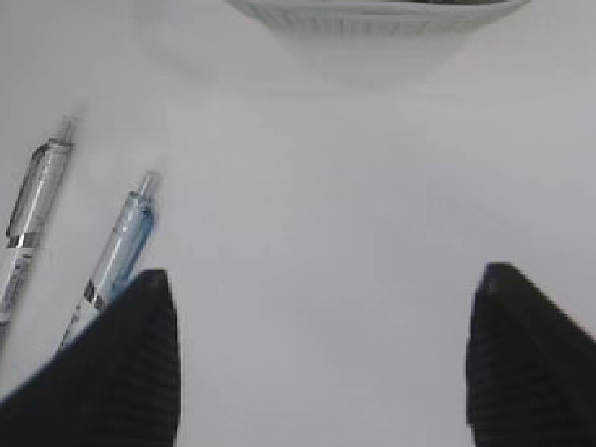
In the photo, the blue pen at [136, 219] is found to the left of the gripper.
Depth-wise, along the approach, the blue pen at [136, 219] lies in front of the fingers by 212 millimeters.
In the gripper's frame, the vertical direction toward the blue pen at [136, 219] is down.
